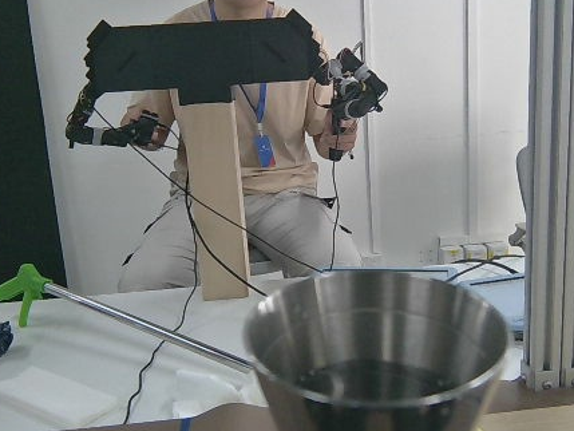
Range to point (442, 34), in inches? About 97.7 inches from the camera.
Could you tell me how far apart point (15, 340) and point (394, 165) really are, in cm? Looks like 177.7 centimeters.
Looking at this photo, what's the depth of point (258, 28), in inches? 45.5 inches, roughly.
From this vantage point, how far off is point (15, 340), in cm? I'd say 116.3 centimeters.
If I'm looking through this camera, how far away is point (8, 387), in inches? It's roughly 38.0 inches from the lens.
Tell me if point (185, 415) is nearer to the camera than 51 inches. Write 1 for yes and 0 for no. 1
